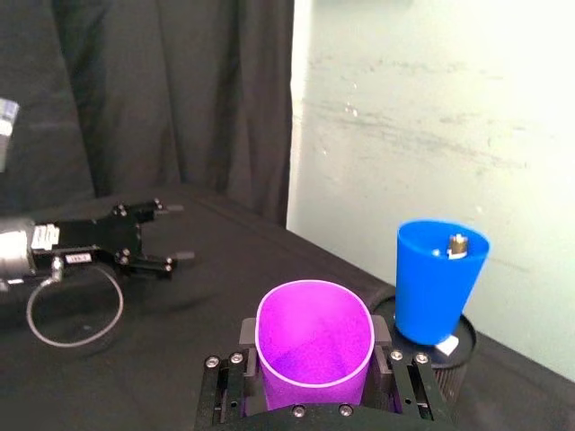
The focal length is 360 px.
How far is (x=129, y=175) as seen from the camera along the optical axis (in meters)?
0.808

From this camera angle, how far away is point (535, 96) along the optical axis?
1.854 feet

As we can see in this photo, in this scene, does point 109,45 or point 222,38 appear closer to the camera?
point 109,45

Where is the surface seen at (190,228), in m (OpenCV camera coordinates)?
(-0.179, 0.023, 0.658)

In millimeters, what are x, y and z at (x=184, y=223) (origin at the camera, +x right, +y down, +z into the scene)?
(-195, 13, 677)

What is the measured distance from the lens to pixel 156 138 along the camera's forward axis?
31.93 inches

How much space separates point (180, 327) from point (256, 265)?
165 mm

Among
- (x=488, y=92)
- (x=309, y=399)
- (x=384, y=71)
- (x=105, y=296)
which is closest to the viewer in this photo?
(x=309, y=399)

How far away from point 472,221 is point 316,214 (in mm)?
432

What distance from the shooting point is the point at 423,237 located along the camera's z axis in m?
0.285

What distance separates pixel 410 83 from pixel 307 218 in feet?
1.561

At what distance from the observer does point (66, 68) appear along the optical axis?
25.51 inches

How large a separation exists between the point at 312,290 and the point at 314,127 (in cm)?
82.2

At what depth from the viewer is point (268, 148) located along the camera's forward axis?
950 mm

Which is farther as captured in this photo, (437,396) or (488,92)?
(488,92)

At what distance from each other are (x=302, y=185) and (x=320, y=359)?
2.869 ft

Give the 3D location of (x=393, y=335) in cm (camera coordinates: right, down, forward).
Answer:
(8.5, 9.5, 28.1)

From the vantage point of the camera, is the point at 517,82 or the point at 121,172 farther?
the point at 121,172

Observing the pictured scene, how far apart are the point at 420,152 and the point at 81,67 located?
69.2 cm

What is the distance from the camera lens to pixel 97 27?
2.170 ft

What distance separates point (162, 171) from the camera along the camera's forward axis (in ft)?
2.781

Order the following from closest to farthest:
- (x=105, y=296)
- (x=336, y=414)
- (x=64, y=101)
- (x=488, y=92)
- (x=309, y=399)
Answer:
(x=336, y=414) < (x=309, y=399) < (x=105, y=296) < (x=488, y=92) < (x=64, y=101)

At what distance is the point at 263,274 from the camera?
1.737 ft
